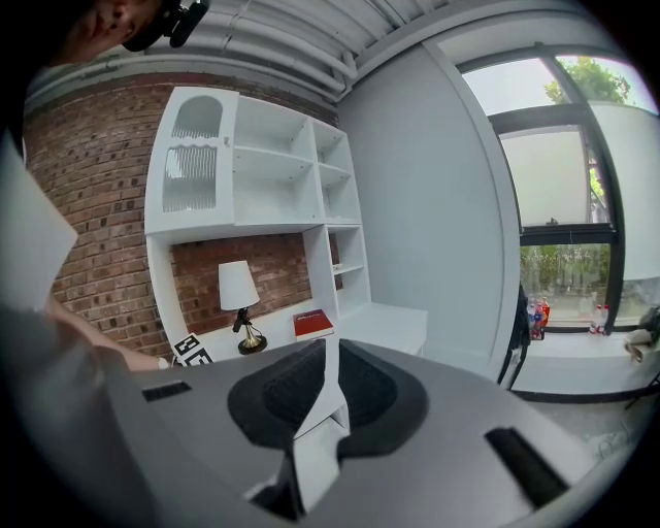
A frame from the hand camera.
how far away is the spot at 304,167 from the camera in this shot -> 75.5 cm
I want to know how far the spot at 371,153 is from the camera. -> 111.2 cm
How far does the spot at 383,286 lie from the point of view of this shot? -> 125.5 cm
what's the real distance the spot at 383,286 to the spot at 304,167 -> 103.5 cm
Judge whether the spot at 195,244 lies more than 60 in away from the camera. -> no
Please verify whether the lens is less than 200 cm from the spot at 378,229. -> yes
